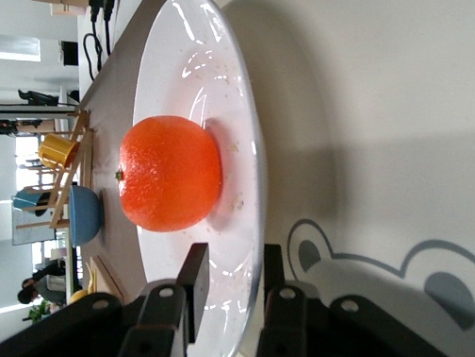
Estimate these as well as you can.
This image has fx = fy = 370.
- delta to the orange at (169, 175) (gripper frame): 0.041 metres to the left; 0.030 metres up; 0.050 metres forward
- delta to the plate at (192, 71) (gripper frame): 0.036 metres to the left; 0.092 metres up; 0.102 metres forward
